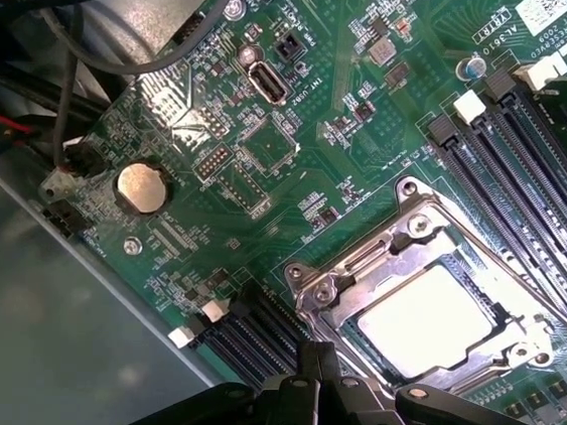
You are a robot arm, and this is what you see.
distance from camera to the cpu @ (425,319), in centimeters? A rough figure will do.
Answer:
It's 16 cm away.
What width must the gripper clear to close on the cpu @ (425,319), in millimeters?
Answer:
Around 42 mm, I'd say.
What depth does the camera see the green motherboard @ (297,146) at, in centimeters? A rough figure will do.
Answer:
15 cm, roughly.
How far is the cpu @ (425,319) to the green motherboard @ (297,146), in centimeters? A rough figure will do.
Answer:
Best guess: 8 cm.
